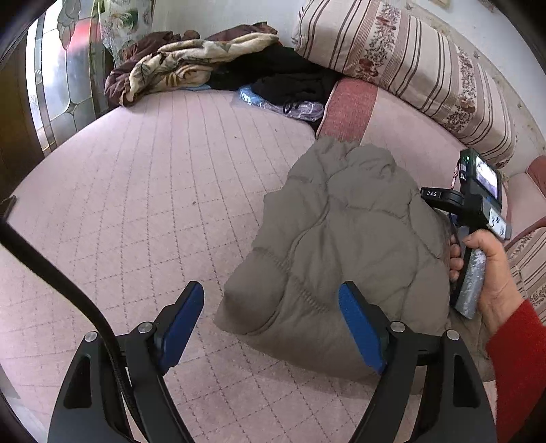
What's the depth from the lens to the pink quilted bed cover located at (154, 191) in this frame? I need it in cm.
25.8 cm
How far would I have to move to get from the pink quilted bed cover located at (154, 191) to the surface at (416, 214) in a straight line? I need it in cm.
33.2 cm
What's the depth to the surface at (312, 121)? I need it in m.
0.508 m
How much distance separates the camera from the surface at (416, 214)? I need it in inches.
7.5 in
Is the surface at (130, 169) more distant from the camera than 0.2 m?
Yes
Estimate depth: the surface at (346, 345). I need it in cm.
12.8 cm
